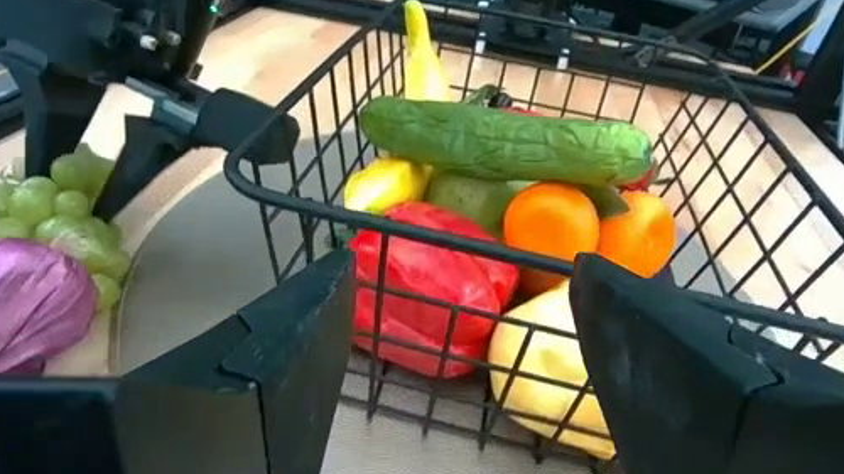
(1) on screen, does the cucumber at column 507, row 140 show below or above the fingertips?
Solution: above
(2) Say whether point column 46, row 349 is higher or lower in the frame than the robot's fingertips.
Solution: lower
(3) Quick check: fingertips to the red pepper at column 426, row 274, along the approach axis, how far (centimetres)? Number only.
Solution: 11.0
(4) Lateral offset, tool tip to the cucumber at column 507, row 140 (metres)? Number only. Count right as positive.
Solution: +0.032
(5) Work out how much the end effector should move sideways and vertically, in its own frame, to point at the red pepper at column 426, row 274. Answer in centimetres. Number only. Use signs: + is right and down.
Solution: -0.7, +6.2
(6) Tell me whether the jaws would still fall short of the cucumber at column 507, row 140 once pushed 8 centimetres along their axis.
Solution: yes
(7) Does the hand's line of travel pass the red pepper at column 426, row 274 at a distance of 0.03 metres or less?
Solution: no
